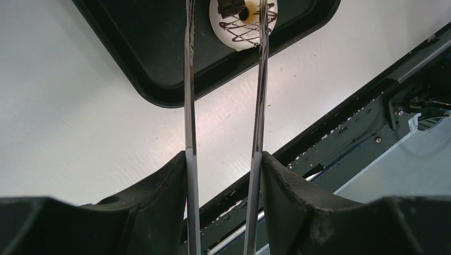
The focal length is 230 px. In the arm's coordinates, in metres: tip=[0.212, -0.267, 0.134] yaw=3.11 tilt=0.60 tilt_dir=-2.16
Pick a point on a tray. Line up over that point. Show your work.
Tray: pixel (138, 26)
Where the gripper would land: (188, 105)
Gap right in the image ≈ -0.042 m
Gap up in the image ≈ 0.083 m
Image right, in the arm's axes = (cos(yaw), sin(yaw)) = (cos(3.11), sin(3.11)) = (-1.000, 0.032)
Image up, in the arm's axes = (-sin(yaw), cos(yaw)) = (-0.032, -1.000)
Move = gap right × image right + gap up × image up = -0.042 × (-1.000, 0.032) + 0.083 × (-0.032, -1.000) = (0.039, -0.084) m
New position = tip + move = (0.212, -0.267) + (0.039, -0.084) = (0.251, -0.351) m
Length of the move = √(0.039² + (-0.084)²) = 0.093 m
Lined up before the move (within 0.02 m)? 0.093 ≥ 0.02, so no
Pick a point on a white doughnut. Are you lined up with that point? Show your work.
White doughnut: pixel (237, 32)
Where the gripper would land: (188, 105)
Gap right in the image ≈ 0.048 m
Gap up in the image ≈ 0.077 m
Image right, in the arm's axes = (cos(yaw), sin(yaw)) = (cos(3.11), sin(3.11)) = (-1.000, 0.032)
Image up, in the arm's axes = (-sin(yaw), cos(yaw)) = (-0.032, -1.000)
Move = gap right × image right + gap up × image up = 0.048 × (-1.000, 0.032) + 0.077 × (-0.032, -1.000) = (-0.050, -0.075) m
New position = tip + move = (0.212, -0.267) + (-0.050, -0.075) = (0.162, -0.342) m
Length of the move = √((-0.050)² + (-0.075)²) = 0.090 m
Lined up (within 0.02 m)? 0.090 ≥ 0.02, so no
